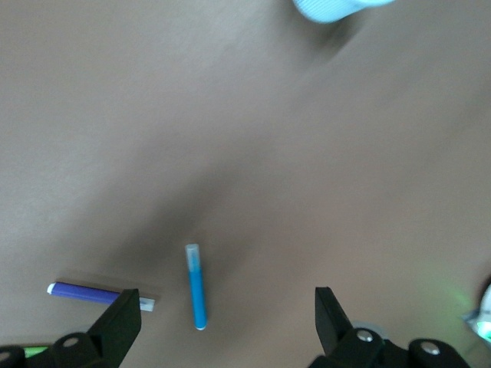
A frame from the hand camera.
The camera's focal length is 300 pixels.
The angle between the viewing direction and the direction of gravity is 19 degrees.
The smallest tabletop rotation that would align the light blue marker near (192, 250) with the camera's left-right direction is 88 degrees.
